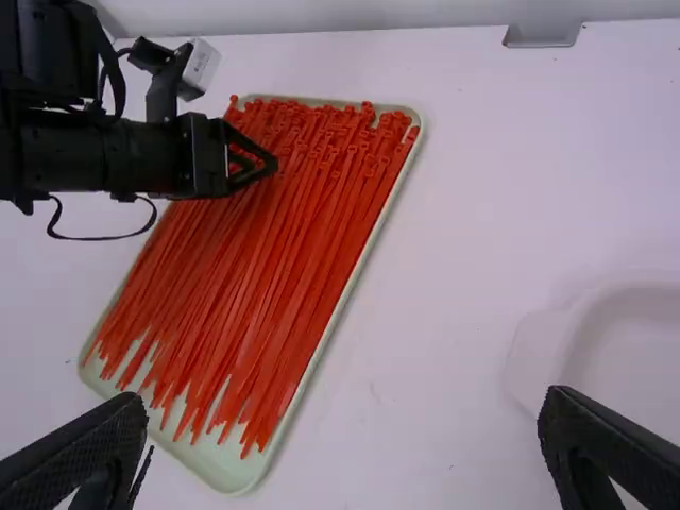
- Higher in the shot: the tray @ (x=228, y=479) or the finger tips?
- the finger tips
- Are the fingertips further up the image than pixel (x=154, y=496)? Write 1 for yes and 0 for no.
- 1
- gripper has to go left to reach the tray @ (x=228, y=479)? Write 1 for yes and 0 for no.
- 1
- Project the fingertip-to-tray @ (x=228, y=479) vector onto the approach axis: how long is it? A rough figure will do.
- 6 in
